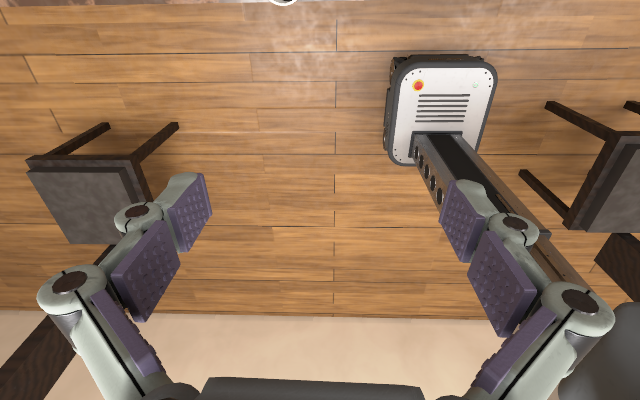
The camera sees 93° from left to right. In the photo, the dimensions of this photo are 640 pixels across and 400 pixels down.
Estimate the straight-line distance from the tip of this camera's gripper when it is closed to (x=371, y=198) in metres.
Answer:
1.758

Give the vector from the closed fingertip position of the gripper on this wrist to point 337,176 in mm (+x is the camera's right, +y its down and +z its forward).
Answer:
(100, -136, 1653)

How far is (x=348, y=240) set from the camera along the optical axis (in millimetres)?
2064

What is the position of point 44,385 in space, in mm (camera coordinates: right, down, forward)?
(-966, 651, 1076)

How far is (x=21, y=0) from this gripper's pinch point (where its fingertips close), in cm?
98.9

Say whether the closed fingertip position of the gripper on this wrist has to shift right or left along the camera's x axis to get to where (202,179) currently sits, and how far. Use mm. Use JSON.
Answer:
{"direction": "left", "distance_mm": 53}

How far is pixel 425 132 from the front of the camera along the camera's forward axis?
1361 mm

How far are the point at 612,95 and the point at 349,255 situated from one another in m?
1.643

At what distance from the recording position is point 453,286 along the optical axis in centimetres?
227.9

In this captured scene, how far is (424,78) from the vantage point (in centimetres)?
124.3

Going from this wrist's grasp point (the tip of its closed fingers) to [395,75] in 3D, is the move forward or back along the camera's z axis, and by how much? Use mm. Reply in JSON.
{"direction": "forward", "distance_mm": 1159}

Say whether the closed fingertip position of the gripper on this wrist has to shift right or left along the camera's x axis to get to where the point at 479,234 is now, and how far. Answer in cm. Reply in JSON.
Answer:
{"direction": "right", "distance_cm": 5.6}

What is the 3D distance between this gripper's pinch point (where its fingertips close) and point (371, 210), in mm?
1810

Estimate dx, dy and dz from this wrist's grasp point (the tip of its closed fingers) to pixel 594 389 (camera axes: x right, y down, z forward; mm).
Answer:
(339, 237, 241)

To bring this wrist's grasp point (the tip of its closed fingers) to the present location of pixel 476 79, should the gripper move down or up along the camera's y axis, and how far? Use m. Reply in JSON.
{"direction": "up", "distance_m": 0.485}

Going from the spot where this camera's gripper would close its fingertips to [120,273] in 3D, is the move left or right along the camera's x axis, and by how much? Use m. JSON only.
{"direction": "left", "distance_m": 0.058}

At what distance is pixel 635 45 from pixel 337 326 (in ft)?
7.828

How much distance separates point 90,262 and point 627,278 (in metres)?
3.145

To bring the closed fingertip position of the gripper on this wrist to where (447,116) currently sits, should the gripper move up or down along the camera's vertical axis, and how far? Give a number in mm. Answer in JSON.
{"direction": "up", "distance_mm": 359}

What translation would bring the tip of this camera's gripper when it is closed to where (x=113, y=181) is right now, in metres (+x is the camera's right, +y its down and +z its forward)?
(-0.833, -0.073, 1.095)
